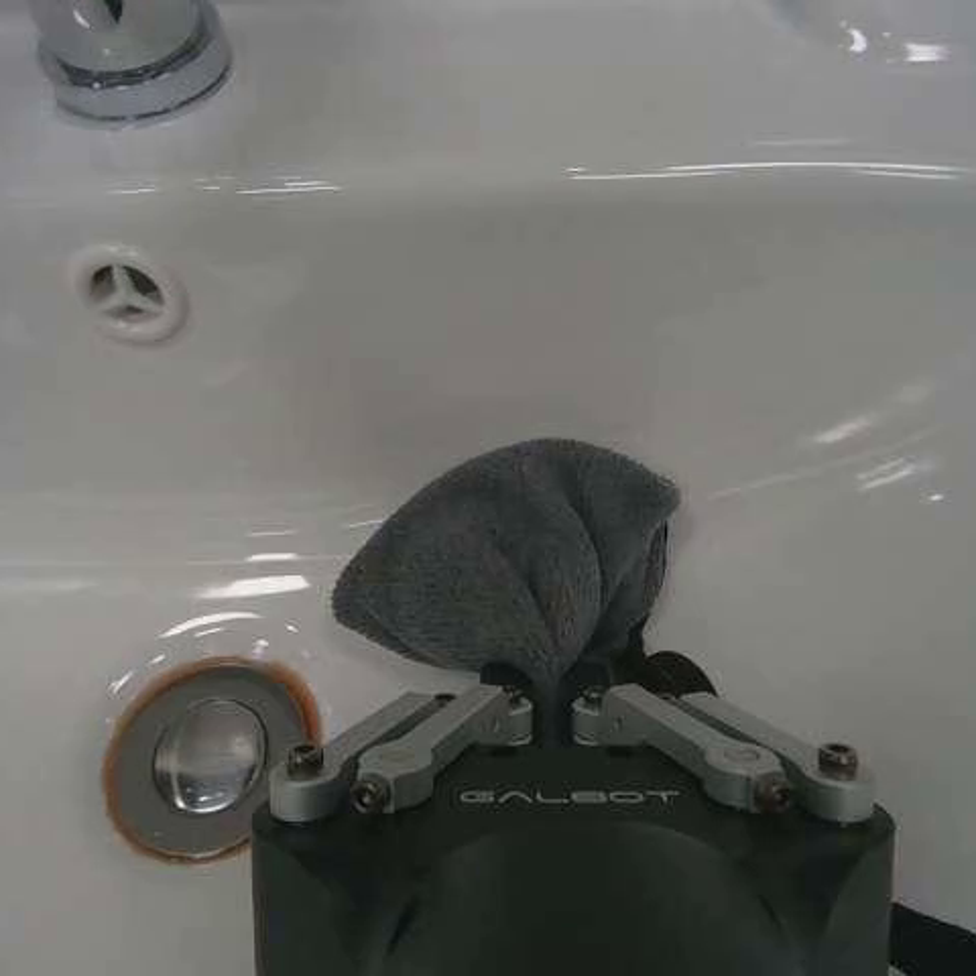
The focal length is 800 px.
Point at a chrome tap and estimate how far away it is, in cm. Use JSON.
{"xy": [120, 59], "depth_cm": 20.5}
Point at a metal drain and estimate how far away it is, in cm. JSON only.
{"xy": [135, 299], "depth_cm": 21.1}
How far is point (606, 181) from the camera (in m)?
0.193
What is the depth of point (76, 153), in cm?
20.7
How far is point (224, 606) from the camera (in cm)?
26.2
